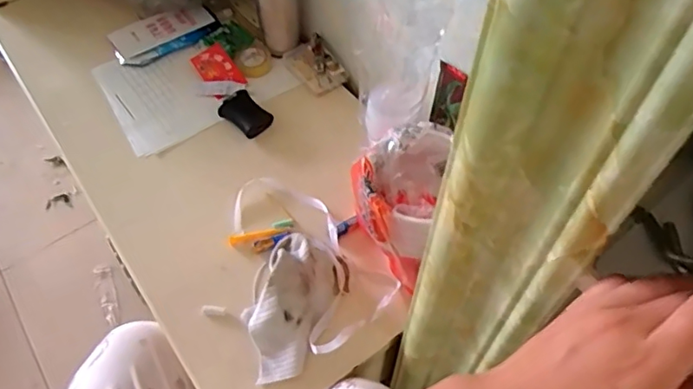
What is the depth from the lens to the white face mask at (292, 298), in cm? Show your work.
Edge pixels: (322, 248), (256, 383)
Real size across the view ≈ 16.6 cm
Apparent size = √((322 - 256)² + (383 - 248)²) = 150 px
Focal length ≈ 550 px
Depth = focal length × real size / apparent size = 550 × 16.6 / 150 = 60.9 cm
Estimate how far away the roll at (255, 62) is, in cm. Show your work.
Edge pixels: (239, 70), (270, 54)
Real size across the view ≈ 5.3 cm
Apparent size = √((270 - 239)² + (70 - 54)²) = 35 px
Depth = focal length × real size / apparent size = 550 × 5.3 / 35 = 83.3 cm
